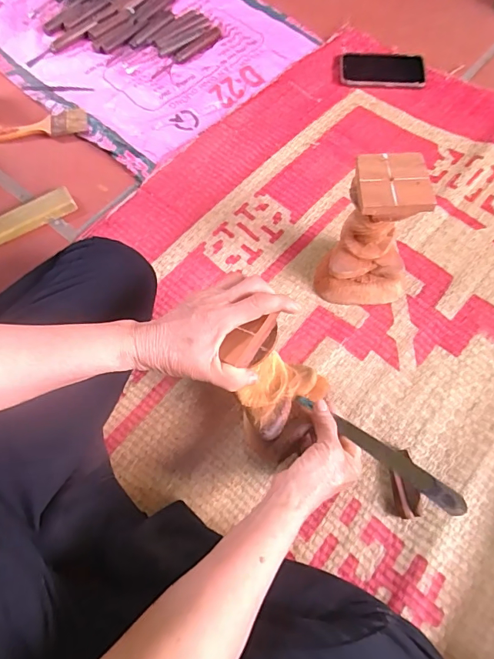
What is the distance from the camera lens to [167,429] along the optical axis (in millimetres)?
542

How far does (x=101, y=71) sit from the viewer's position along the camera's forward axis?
80.7cm

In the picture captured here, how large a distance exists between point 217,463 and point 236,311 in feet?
0.726

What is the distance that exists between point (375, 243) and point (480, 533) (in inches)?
14.00

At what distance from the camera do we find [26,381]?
0.357 metres

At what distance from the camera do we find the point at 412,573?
0.459 meters

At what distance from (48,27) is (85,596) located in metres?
0.989

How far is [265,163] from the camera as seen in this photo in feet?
2.277

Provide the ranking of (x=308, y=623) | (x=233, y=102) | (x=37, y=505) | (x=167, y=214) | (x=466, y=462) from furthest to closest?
(x=233, y=102), (x=167, y=214), (x=466, y=462), (x=37, y=505), (x=308, y=623)

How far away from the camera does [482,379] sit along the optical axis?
0.543 meters

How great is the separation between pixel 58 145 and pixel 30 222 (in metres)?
0.169

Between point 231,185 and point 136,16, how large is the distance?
46.2 centimetres

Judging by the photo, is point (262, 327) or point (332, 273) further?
point (332, 273)

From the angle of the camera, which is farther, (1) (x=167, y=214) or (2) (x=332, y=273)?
(1) (x=167, y=214)

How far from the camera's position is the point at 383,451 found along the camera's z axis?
0.452 m

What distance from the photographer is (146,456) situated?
52.9 centimetres

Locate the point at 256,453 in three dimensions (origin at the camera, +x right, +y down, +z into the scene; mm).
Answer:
(12, 149, 521)

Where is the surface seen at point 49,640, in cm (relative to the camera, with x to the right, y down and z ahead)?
(-14.8, 23.3, 32.4)

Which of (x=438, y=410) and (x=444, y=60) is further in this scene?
(x=444, y=60)

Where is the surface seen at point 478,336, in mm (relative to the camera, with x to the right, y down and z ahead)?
(304, 10, 567)

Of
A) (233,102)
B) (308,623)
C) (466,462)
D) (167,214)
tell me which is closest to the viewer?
(308,623)

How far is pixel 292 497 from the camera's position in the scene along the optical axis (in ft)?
1.330

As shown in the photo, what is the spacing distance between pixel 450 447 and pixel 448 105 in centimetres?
56.7
